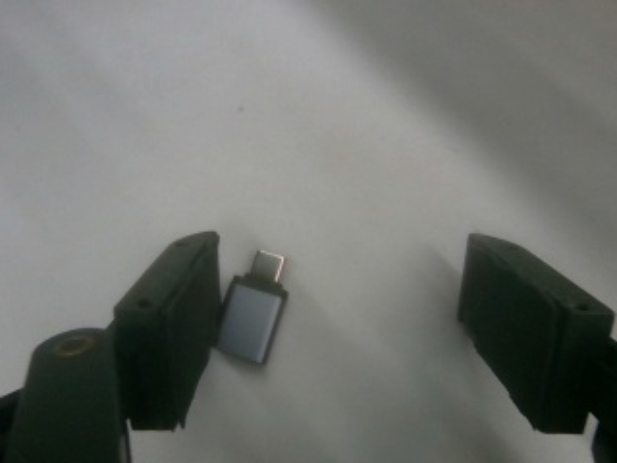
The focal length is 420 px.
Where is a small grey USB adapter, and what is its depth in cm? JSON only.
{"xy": [255, 296], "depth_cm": 10.2}
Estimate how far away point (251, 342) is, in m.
0.101
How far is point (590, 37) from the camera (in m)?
0.134
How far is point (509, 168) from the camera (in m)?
0.120
